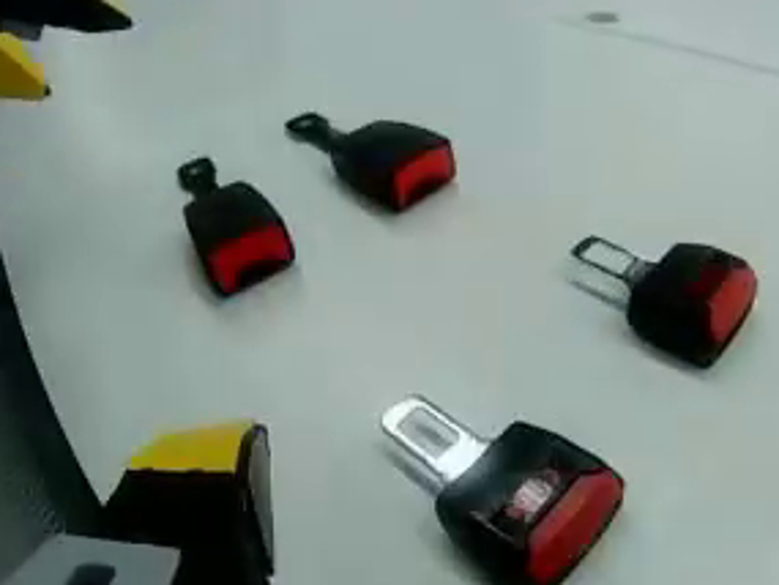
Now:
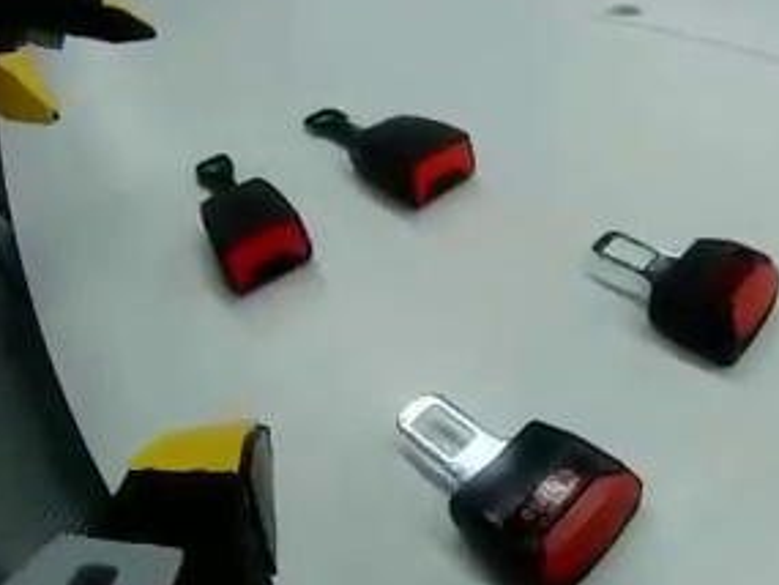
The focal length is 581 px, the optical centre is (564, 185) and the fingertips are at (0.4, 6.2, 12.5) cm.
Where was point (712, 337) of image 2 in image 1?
[689, 340]
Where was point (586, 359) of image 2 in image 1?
[566, 362]
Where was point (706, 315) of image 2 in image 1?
[684, 318]
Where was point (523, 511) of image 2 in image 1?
[507, 510]
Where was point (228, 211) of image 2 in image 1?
[211, 214]
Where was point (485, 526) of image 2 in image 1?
[471, 525]
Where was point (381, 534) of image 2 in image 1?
[370, 534]
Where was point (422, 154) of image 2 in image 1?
[403, 159]
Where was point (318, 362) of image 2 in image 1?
[303, 365]
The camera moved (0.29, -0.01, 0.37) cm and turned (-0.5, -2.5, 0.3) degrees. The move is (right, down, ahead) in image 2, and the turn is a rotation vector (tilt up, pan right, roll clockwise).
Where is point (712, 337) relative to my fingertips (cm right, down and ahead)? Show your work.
In image 1: (689, 340)
Lens distortion: small
Without the rotation = (689, 340) rotated by (0.5, 2.5, -0.3) degrees = (716, 335)
Disparity in x = 716 - 712 = 4 px, too small to triangulate
Estimated depth ≈ 23.5 cm
Right of the camera ≈ 6.2 cm
Down from the camera ≈ 6.5 cm
Offset = (right, down, depth) - fingertips = (6.2, 6.5, 23.5) - (0.4, 6.2, 12.5) = (5.8, 0.3, 11.0) cm
Between the fingers? no
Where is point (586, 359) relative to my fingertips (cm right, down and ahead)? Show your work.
In image 1: (566, 362)
Lens distortion: small
Without the rotation = (566, 362) rotated by (0.5, 2.5, -0.3) degrees = (592, 357)
Disparity in x = 592 - 586 = 6 px, too small to triangulate
Estimated depth ≈ 24.6 cm
Right of the camera ≈ 0.9 cm
Down from the camera ≈ 7.6 cm
Offset = (right, down, depth) - fingertips = (0.9, 7.6, 24.6) - (0.4, 6.2, 12.5) = (0.5, 1.4, 12.1) cm
Between the fingers? no
